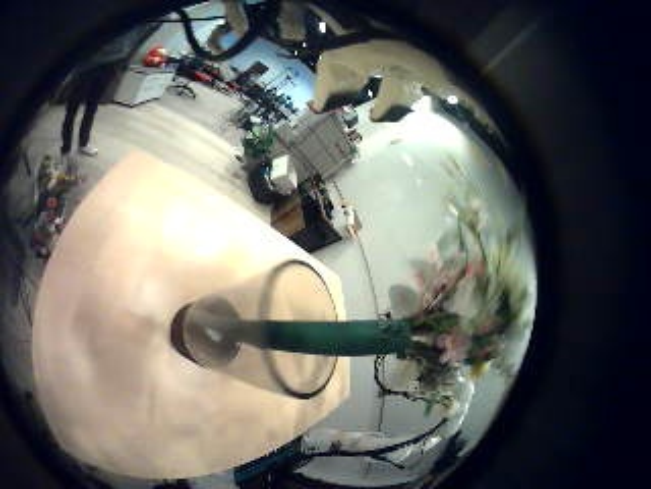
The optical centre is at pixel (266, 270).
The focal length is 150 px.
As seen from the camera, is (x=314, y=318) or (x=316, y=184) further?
(x=316, y=184)

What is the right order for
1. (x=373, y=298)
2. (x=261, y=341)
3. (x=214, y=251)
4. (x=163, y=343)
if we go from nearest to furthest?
(x=261, y=341) → (x=163, y=343) → (x=214, y=251) → (x=373, y=298)

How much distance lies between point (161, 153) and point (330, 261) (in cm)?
206.1

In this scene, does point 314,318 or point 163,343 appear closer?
point 314,318

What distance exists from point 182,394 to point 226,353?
23.6 cm

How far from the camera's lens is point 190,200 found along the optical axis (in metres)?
0.35

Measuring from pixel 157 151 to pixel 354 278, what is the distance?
7.418 feet

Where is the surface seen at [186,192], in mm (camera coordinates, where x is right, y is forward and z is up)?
(-208, 346, 208)

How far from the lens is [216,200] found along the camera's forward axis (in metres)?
0.41

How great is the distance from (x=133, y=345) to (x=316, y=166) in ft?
7.78

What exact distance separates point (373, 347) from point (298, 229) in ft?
5.01

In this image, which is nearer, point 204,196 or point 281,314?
point 281,314

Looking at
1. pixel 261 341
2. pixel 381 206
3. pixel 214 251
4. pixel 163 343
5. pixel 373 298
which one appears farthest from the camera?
pixel 381 206

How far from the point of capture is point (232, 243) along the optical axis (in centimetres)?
41.2

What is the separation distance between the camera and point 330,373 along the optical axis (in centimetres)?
11.8

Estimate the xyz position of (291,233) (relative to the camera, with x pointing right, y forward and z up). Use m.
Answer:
(0.283, 1.562, 0.400)

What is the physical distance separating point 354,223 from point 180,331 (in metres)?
1.69

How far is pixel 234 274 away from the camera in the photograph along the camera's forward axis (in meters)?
0.39

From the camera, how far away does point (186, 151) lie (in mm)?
1257

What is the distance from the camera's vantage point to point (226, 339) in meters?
0.09

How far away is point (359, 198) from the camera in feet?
4.97

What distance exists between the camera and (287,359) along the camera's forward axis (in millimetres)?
146

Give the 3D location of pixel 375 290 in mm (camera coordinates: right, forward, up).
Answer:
(956, 1136, -166)
